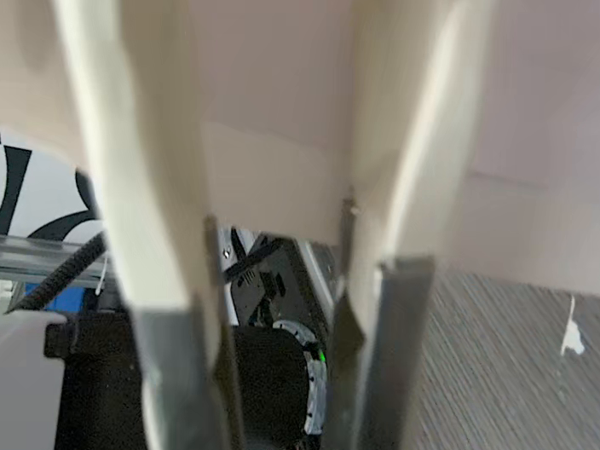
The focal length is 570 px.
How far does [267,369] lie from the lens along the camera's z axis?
299 mm

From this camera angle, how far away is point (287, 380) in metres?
0.30

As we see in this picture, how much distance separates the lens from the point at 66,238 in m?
0.61

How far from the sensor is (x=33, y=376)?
0.711 feet

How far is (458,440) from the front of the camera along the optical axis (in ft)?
0.83

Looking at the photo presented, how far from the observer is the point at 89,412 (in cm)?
22.3
